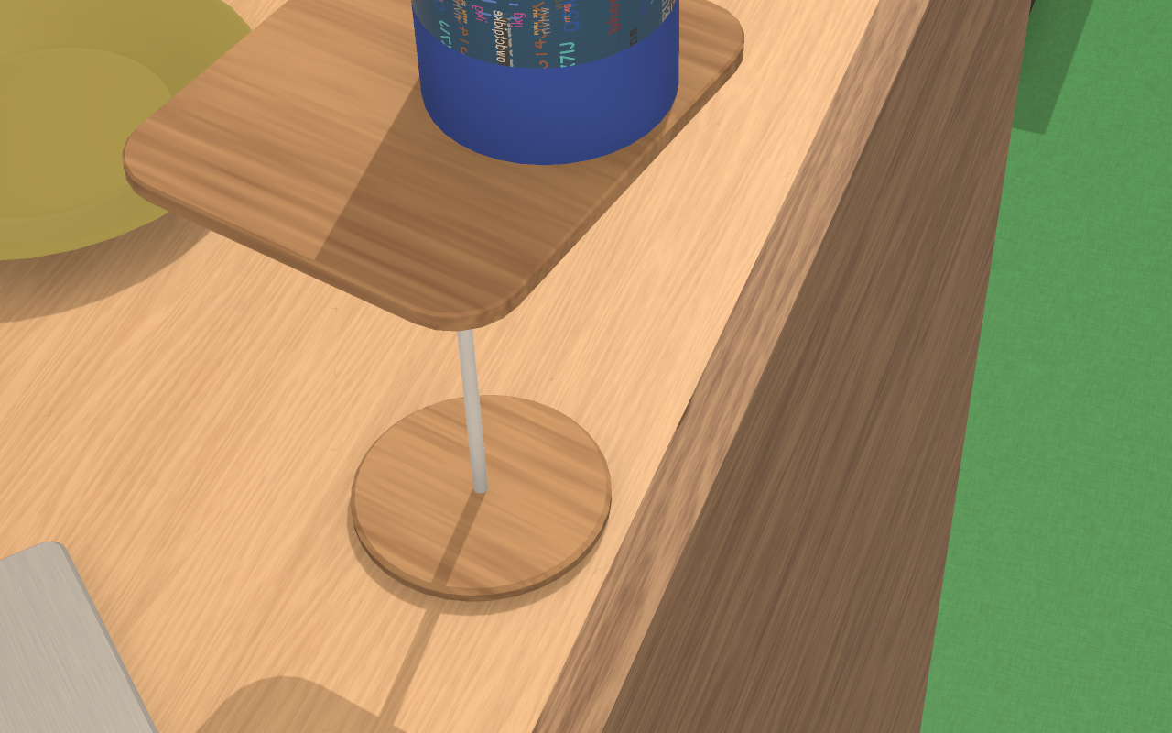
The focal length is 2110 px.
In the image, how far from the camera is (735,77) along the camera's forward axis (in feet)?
3.482

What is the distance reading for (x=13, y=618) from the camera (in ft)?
2.710

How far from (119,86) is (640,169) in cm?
45.5

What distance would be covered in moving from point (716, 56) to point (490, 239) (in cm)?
11.7

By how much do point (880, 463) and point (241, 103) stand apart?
50.1 cm

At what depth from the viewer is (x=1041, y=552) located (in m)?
1.984

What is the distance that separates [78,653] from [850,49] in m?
0.501

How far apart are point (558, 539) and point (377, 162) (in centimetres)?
21.6

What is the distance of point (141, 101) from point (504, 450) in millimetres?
305

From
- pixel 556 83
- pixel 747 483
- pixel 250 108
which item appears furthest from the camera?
pixel 747 483

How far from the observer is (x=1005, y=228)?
2291 millimetres

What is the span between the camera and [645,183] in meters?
1.008

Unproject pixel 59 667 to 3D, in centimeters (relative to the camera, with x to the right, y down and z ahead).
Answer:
(-20.2, 11.5, 80.9)

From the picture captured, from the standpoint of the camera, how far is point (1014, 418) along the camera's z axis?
2.102 m

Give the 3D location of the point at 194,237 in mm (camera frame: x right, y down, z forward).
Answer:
(-184, -60, 992)

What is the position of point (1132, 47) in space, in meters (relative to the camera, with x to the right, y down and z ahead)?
(0.647, -0.378, 2.500)

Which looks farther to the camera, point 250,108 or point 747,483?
point 747,483

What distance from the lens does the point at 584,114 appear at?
0.677m

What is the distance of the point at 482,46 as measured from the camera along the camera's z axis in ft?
2.164

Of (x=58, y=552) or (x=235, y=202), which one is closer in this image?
(x=235, y=202)

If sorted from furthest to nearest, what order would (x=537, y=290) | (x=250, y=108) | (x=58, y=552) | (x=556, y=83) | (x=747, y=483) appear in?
(x=537, y=290) > (x=58, y=552) > (x=747, y=483) > (x=250, y=108) > (x=556, y=83)

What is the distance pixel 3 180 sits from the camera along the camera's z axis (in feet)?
3.337
